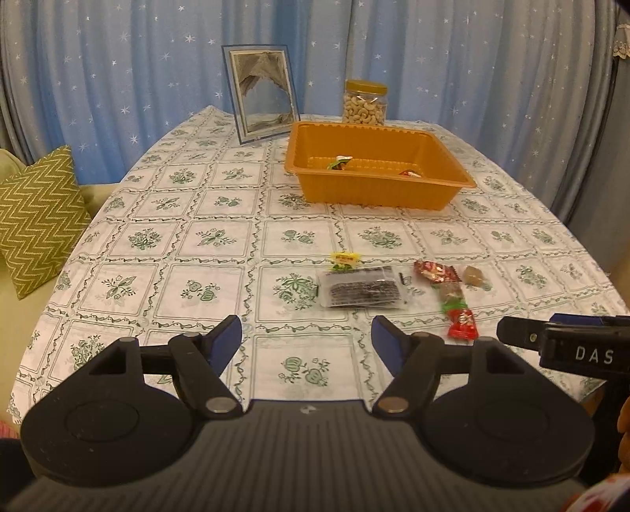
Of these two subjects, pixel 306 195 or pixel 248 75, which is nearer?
pixel 306 195

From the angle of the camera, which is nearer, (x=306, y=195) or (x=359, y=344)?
(x=359, y=344)

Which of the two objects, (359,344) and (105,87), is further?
(105,87)

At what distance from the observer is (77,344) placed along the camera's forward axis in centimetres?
20.9

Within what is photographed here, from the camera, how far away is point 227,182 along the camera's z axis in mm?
455

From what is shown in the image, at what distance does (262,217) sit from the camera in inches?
15.01

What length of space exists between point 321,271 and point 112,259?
25.5 cm

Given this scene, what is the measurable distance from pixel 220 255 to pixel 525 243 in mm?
429

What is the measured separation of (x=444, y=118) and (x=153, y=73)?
3.341 ft

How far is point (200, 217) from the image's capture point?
37.7 cm

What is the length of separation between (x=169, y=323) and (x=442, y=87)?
0.99m

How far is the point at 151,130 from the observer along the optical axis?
853mm

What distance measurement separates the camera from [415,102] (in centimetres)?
83.5

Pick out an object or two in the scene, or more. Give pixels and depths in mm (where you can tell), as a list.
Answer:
- orange tray (378, 195): 394 mm
- red wrapper (436, 272): 289 mm
- green zigzag cushion (37, 213)
- red packet (463, 329): 234 mm
- brown cube (473, 275): 290 mm
- small yellow candy (345, 259): 306 mm

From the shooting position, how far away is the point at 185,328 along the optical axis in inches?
9.55

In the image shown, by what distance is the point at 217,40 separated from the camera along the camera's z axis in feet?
2.24

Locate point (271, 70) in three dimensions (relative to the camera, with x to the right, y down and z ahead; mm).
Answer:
(-79, -392, 555)

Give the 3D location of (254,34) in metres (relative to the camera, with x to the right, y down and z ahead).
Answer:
(-0.155, -0.641, 0.691)
